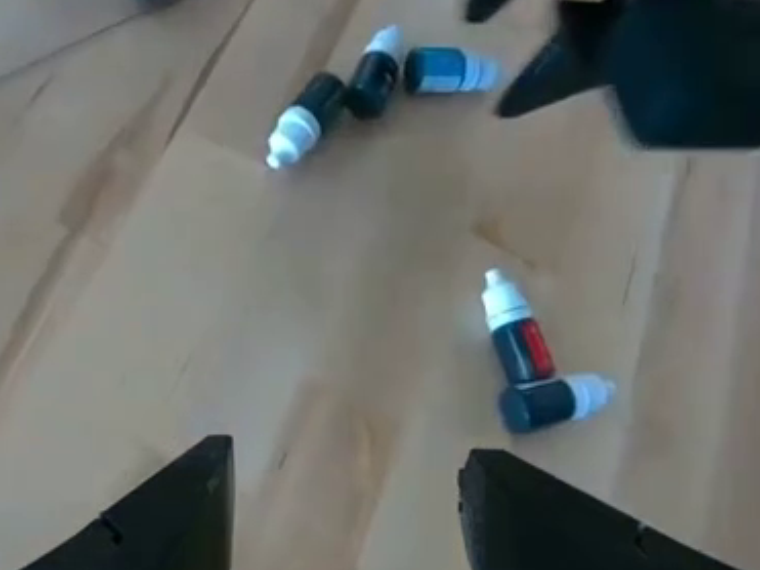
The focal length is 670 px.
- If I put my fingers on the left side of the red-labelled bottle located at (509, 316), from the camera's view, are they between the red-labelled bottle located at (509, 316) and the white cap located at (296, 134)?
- yes
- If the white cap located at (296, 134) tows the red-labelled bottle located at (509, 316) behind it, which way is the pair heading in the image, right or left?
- left
